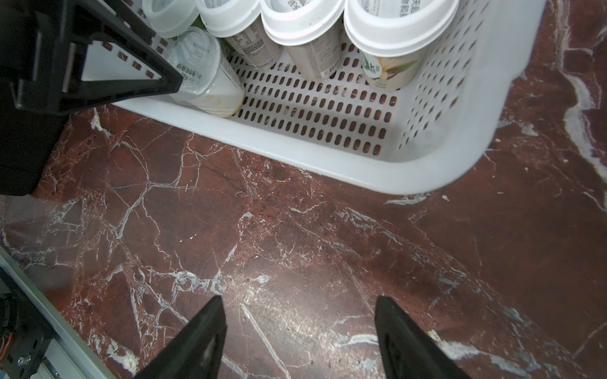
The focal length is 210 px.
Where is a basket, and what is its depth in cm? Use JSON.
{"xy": [281, 124], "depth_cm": 24.2}
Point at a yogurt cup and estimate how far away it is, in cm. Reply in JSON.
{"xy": [211, 88], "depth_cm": 20.9}
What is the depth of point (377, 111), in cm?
20.9
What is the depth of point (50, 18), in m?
0.104
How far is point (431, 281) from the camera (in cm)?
17.1
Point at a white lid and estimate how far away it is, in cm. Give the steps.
Pixel: (397, 36)
Endpoints: (345, 28), (445, 28)
Span in the image = 445 - 345 = 100 px
Real span ~ 6.4 cm
Depth = focal length * real span / span in the image = 210 * 6.4 / 100 = 13.4 cm
